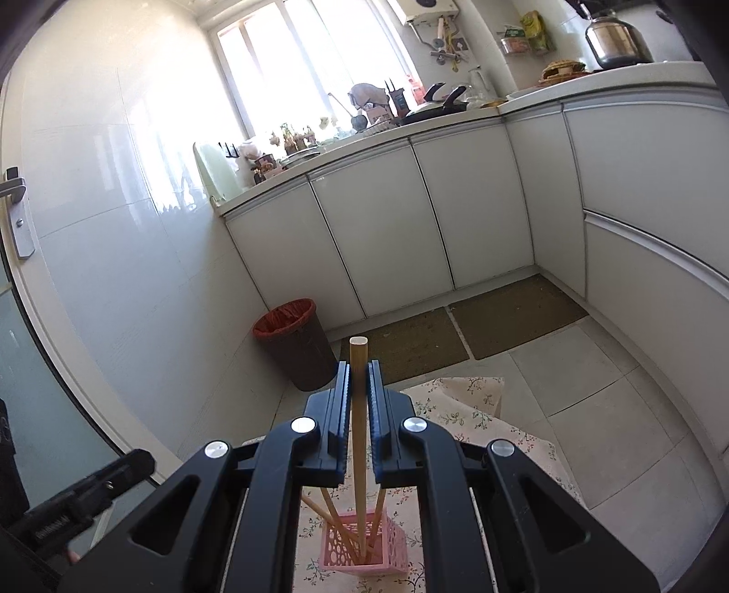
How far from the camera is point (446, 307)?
47.95 inches

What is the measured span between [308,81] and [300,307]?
1.370 metres

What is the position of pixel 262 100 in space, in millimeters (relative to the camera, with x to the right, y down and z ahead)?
(-612, -1258, 1355)

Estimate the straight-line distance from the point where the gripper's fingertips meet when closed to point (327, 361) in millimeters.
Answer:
969

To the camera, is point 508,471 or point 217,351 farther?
point 217,351

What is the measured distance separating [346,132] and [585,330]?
153.6 centimetres

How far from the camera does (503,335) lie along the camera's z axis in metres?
0.916

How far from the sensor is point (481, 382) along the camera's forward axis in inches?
20.79

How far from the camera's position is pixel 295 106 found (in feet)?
4.498

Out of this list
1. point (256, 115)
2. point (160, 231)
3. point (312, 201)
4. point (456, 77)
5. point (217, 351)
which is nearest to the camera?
point (160, 231)

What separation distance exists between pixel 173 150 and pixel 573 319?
5.284 feet

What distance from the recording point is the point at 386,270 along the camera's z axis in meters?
1.132

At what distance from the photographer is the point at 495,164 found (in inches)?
35.74

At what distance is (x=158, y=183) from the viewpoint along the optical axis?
0.686 meters

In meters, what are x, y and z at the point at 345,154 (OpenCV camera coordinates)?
(-0.052, -0.529, 0.920)

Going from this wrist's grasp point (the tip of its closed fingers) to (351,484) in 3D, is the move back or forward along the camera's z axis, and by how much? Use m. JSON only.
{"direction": "forward", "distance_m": 0.256}

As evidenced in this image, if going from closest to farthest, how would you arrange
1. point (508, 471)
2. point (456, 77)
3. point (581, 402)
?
point (508, 471) → point (581, 402) → point (456, 77)

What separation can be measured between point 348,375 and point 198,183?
1.135 metres

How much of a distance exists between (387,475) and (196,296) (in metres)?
0.898

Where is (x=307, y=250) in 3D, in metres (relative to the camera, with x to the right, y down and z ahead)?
(-0.207, -0.203, 1.098)

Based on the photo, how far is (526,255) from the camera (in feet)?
3.533

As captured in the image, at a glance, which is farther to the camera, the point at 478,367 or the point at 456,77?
the point at 456,77

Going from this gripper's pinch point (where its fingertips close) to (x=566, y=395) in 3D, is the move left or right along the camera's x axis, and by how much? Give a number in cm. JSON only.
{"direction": "right", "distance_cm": 57.4}

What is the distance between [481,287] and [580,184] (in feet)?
2.191

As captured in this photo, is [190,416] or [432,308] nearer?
[190,416]

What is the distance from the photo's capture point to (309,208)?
102.1 centimetres

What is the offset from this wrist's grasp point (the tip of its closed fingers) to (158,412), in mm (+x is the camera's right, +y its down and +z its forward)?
(-483, 230, 379)
